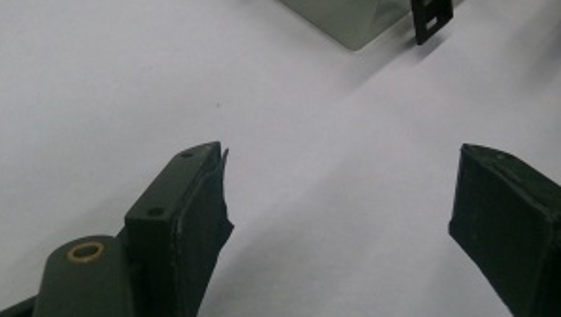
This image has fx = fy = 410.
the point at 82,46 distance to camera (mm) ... 166
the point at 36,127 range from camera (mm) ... 144
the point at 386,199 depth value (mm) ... 145
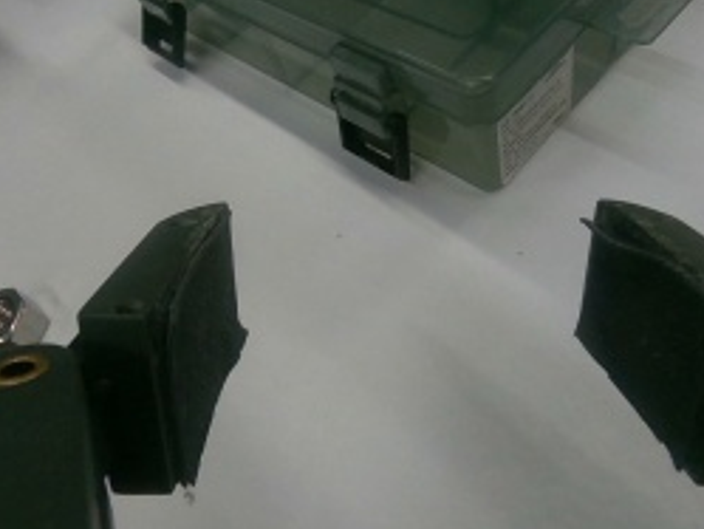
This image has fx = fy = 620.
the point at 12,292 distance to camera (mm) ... 197
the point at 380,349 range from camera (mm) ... 165
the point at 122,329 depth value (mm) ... 71
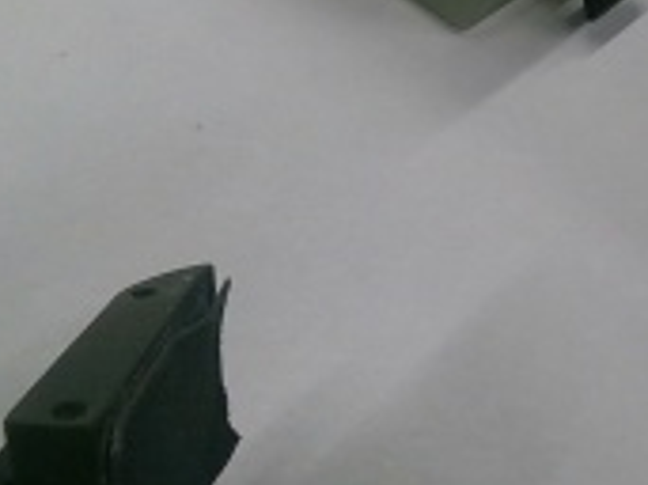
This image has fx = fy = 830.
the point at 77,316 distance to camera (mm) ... 139
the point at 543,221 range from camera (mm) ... 162
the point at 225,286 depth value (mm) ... 145
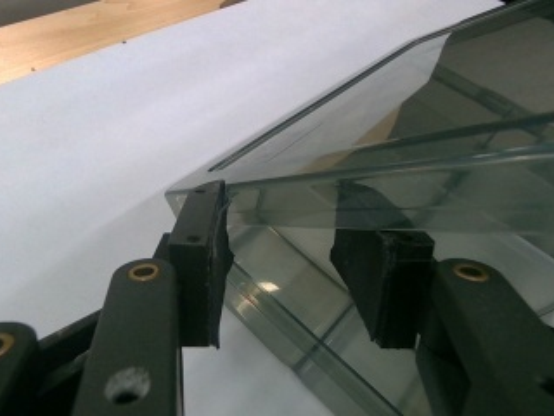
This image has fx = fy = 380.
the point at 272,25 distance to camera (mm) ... 323
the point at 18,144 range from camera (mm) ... 193
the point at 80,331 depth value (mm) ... 66
